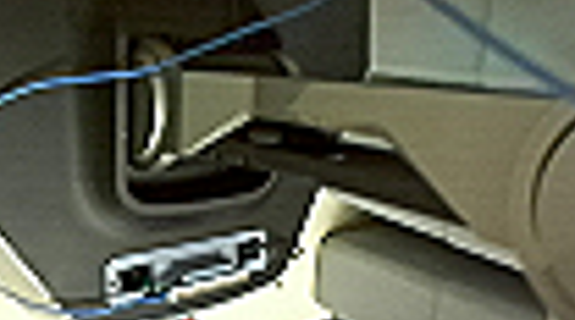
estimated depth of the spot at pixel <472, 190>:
10.3 inches.
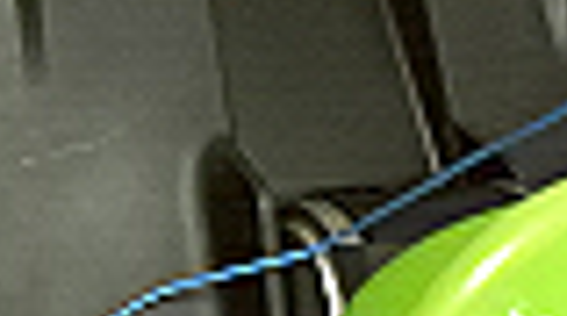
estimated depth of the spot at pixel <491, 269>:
4.6 inches.
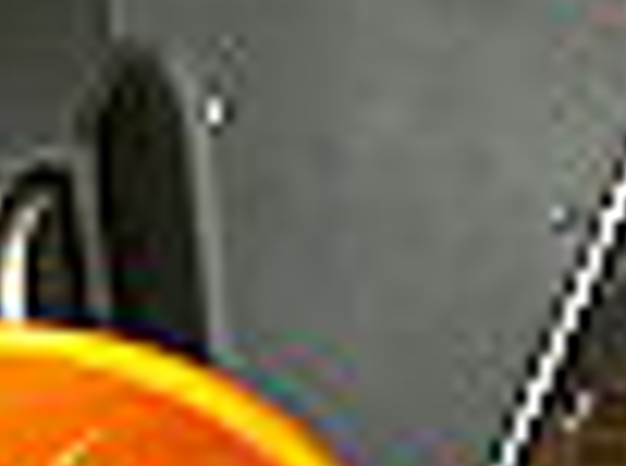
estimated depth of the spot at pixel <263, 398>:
17.4 inches.
